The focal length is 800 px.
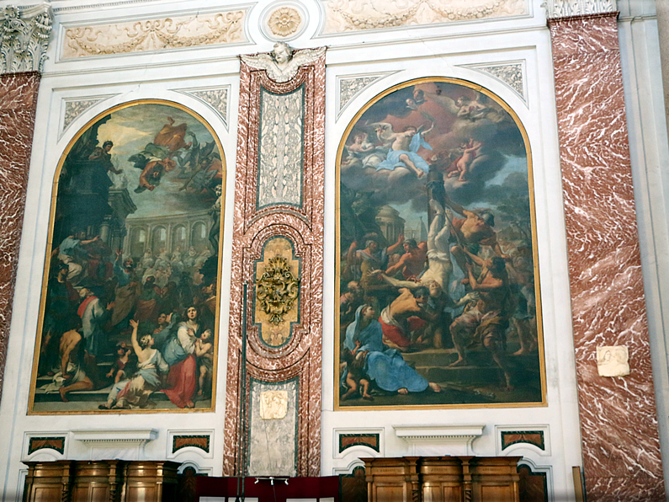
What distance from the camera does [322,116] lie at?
38.9 ft

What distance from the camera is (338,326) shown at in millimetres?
10922

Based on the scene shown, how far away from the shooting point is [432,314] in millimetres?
10734

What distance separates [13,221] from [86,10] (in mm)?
3686

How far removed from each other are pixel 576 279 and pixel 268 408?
437 cm

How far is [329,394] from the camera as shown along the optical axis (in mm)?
10633

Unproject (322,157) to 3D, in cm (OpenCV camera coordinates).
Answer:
(-17, -137, 1166)

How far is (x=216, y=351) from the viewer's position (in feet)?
36.3

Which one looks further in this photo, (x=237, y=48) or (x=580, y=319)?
(x=237, y=48)

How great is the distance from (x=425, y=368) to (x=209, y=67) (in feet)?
18.8

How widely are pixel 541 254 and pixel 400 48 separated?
3789mm

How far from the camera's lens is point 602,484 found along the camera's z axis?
9492 millimetres

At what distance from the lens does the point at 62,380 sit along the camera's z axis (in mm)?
11305

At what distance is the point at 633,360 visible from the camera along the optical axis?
9.89 metres

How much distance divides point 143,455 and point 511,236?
18.9 feet

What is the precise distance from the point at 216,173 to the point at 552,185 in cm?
485

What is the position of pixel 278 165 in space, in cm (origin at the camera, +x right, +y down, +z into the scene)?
(-83, -125, 1173)

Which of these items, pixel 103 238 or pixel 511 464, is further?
pixel 103 238

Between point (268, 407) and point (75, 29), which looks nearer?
point (268, 407)

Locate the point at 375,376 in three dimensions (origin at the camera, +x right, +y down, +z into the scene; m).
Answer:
(0.55, 1.67, 10.59)

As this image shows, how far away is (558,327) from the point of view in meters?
10.3
